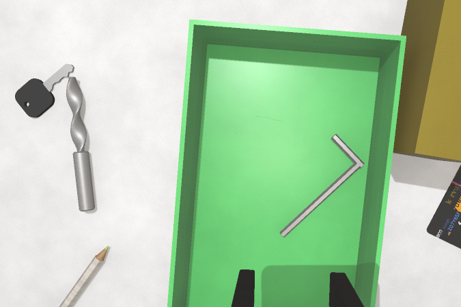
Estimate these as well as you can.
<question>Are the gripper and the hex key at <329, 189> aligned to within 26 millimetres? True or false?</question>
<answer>false</answer>
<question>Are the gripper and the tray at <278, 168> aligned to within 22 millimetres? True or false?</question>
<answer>false</answer>
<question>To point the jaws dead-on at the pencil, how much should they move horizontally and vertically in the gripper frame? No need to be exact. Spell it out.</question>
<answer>one hundred sixty-three millimetres to the left, sixty-one millimetres down</answer>
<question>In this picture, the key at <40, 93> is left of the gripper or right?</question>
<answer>left</answer>
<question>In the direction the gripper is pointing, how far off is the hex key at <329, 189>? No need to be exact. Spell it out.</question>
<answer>one hundred thirty millimetres</answer>
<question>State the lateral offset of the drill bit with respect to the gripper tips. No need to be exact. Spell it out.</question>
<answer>one hundred fifty-seven millimetres to the left</answer>
